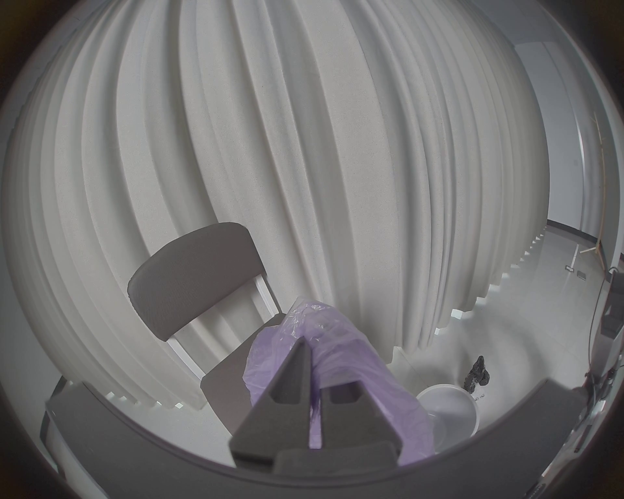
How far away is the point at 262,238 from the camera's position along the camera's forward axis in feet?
1.560

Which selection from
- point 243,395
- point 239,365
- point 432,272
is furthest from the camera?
point 432,272

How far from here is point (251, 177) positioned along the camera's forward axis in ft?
1.315

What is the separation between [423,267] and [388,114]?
18.94 inches

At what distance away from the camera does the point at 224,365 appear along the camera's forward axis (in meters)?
0.421

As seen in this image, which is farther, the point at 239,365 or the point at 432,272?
the point at 432,272

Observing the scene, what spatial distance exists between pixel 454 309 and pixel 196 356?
125.0 cm

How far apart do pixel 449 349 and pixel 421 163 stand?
90.7cm

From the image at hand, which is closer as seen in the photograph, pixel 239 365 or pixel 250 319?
pixel 239 365

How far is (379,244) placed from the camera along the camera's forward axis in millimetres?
480

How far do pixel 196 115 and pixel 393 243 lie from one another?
0.695 meters

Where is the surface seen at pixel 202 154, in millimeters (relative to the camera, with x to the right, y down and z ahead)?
(-326, -285, 406)

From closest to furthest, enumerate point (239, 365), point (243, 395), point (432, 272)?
1. point (243, 395)
2. point (239, 365)
3. point (432, 272)

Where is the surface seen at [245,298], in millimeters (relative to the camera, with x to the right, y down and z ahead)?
(-239, 174, 571)

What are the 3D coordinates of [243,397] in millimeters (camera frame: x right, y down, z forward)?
(-172, 372, 320)

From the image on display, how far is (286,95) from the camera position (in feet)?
0.899

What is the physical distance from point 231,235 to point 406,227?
0.539m

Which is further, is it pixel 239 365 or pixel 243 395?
pixel 239 365

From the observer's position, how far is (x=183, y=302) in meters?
0.358

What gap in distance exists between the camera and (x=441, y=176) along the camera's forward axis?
1.228 feet

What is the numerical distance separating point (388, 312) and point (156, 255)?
74.8cm

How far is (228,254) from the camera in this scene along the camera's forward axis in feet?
1.544

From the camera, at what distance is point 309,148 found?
0.332 meters
